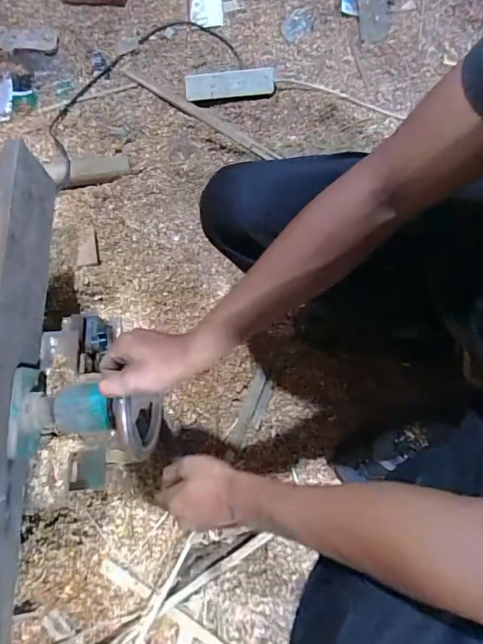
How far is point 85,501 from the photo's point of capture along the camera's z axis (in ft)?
2.24

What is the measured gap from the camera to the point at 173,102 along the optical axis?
2.969ft

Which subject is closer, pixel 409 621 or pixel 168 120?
pixel 409 621

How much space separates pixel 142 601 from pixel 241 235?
553 mm

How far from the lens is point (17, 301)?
551 mm

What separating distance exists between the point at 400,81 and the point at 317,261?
782 millimetres

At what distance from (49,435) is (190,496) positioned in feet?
0.69

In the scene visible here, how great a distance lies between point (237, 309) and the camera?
433 millimetres

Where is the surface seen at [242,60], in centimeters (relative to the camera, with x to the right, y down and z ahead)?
(0.4, -64.7, 94.7)

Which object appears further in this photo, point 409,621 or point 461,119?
point 409,621

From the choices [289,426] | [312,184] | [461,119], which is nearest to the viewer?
[461,119]

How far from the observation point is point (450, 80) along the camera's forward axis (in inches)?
12.00

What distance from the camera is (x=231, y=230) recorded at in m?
0.48

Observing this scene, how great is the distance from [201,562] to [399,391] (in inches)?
16.22

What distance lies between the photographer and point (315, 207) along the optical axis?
0.39m

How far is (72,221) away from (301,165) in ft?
1.65

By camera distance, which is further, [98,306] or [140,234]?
[140,234]

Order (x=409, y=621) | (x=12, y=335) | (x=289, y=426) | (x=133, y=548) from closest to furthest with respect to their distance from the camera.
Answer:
(x=409, y=621) → (x=12, y=335) → (x=133, y=548) → (x=289, y=426)

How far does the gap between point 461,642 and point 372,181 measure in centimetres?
34.2

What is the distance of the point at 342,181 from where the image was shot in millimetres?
379

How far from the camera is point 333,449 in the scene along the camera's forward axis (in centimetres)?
78.0

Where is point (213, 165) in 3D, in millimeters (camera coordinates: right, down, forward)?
(-64, -358, 899)

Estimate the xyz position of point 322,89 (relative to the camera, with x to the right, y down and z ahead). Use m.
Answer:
(0.185, -0.538, 0.906)
